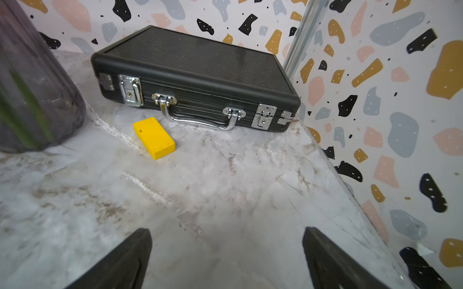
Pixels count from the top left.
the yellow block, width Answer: The yellow block: about 32 mm.
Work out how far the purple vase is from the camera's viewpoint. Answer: The purple vase sits about 154 mm away.
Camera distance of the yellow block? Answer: Estimated at 210 mm.
